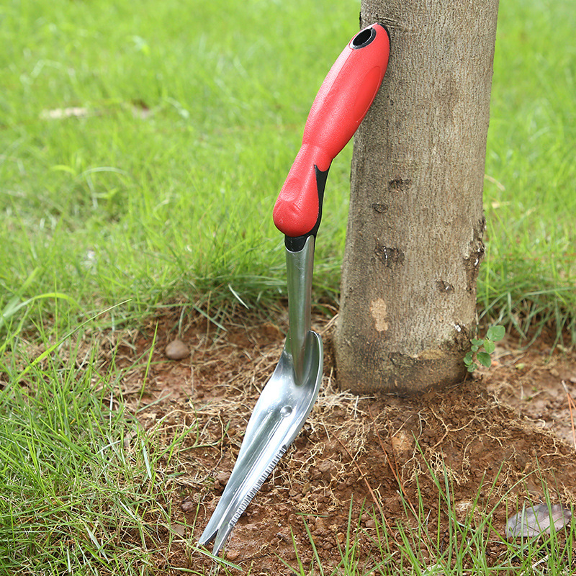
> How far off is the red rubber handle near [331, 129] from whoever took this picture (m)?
0.499 meters.
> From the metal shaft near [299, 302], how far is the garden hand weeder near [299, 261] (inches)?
1.2 inches.
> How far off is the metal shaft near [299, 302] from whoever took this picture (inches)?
21.5 inches.
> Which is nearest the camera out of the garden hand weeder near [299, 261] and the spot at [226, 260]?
The garden hand weeder near [299, 261].
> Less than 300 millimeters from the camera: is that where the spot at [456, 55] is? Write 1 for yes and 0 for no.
0
